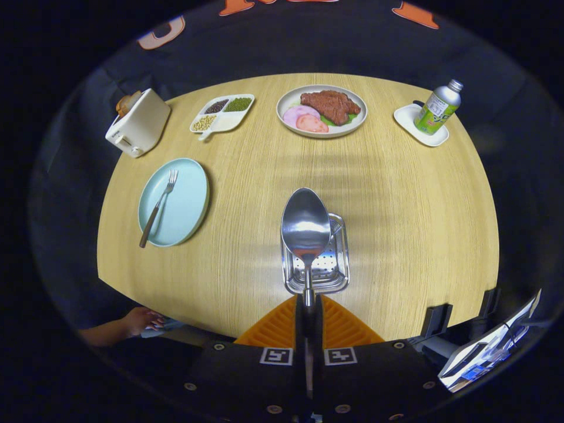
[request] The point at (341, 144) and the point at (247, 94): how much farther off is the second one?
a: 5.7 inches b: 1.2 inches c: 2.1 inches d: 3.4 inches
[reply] d
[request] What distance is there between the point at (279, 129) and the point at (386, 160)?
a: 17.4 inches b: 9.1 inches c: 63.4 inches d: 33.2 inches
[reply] b
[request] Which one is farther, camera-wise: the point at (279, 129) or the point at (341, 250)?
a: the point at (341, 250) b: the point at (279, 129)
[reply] b
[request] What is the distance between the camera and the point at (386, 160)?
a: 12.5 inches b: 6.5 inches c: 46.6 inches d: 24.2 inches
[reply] a
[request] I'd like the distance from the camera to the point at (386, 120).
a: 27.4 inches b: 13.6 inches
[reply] b
